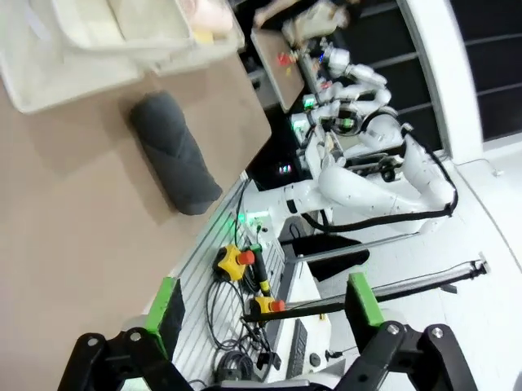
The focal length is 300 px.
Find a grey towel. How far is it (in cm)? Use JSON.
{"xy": [171, 148], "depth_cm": 43.7}
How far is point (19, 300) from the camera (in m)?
0.22
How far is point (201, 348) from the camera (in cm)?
65.2
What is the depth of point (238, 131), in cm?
81.3
